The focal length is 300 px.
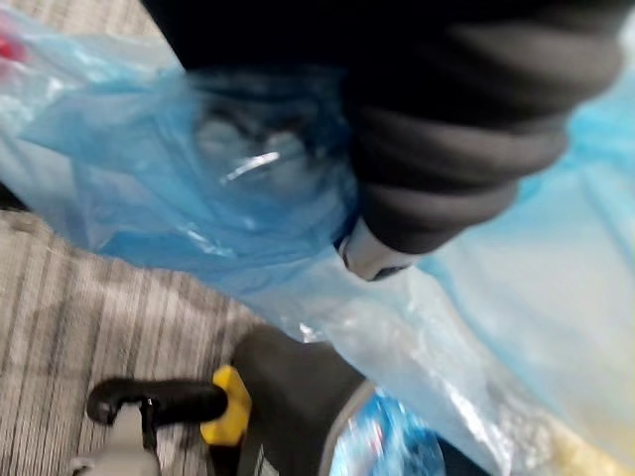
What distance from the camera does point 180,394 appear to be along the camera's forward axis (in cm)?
45.0

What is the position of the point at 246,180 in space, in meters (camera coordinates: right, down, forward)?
(-0.024, -0.020, 0.091)

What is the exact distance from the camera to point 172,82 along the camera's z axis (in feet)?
0.320

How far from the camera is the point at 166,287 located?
495 millimetres

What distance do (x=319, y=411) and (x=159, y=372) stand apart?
0.382 m

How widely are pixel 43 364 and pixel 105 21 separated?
540 mm

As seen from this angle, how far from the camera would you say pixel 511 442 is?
0.135 meters

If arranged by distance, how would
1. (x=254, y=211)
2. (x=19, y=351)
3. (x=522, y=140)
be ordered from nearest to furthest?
(x=522, y=140)
(x=254, y=211)
(x=19, y=351)

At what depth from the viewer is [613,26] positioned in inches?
1.40

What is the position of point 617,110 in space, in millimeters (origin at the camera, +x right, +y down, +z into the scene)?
(124, -58, 127)

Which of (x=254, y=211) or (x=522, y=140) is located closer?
(x=522, y=140)

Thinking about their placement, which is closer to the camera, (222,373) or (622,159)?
(622,159)

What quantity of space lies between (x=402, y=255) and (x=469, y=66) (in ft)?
0.135

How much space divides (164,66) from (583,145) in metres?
0.174

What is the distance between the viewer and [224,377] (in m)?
0.492

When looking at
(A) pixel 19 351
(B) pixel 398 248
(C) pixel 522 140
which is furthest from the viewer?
(A) pixel 19 351

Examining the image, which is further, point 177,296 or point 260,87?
point 177,296

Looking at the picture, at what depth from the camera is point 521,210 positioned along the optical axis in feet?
0.458

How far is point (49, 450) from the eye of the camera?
0.410m

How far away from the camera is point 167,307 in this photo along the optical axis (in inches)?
19.45

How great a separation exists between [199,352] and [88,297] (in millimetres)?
186

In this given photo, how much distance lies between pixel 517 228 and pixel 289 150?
0.114m

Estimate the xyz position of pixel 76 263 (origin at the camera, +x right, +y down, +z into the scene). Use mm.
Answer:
(-367, 25, 443)
